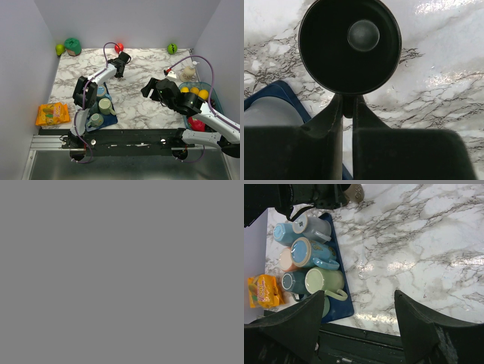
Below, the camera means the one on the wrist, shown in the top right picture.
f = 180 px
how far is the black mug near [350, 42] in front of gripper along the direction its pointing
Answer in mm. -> 51
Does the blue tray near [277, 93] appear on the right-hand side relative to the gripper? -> No.
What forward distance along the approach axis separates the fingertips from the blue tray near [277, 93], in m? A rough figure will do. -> 0.05
